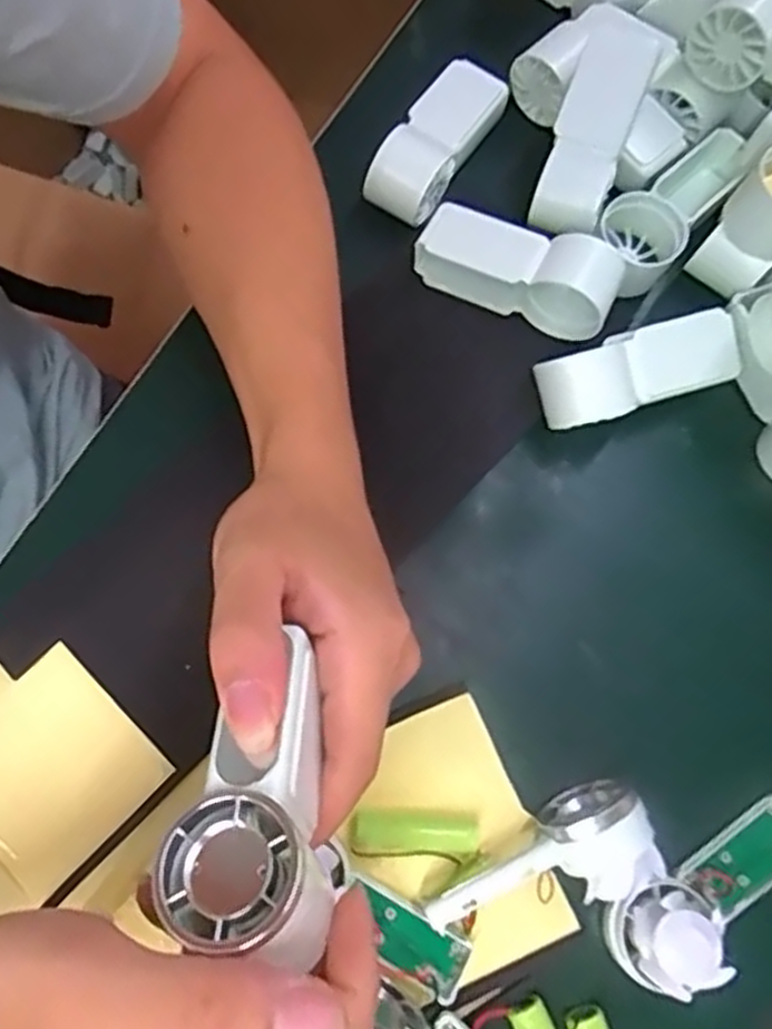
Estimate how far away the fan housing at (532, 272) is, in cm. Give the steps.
Edge pixels: (424, 227), (612, 304)
Real size ≈ 9.8 cm
Apparent size = √((612 - 424)² + (304 - 227)²) = 203 px
Focal length ≈ 810 px
Distance = focal length · real size / apparent size = 810 · 9.8 / 203 = 39.1 cm
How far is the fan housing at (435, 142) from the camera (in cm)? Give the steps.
Edge pixels: (483, 69), (383, 210)
Real size ≈ 9.0 cm
Apparent size = √((483 - 383)² + (210 - 69)²) = 173 px
Distance = focal length · real size / apparent size = 810 · 9.0 / 173 = 42.1 cm
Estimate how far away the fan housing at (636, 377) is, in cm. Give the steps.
Edge pixels: (540, 401), (735, 336)
Real size ≈ 9.6 cm
Apparent size = √((735 - 540)² + (401 - 336)²) = 206 px
Distance = focal length · real size / apparent size = 810 · 9.6 / 206 = 37.7 cm
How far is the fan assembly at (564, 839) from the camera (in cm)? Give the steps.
Edge pixels: (423, 907), (653, 829)
Real size ≈ 9.4 cm
Apparent size = √((653 - 423)² + (907 - 829)²) = 243 px
Distance = focal length · real size / apparent size = 810 · 9.4 / 243 = 31.3 cm
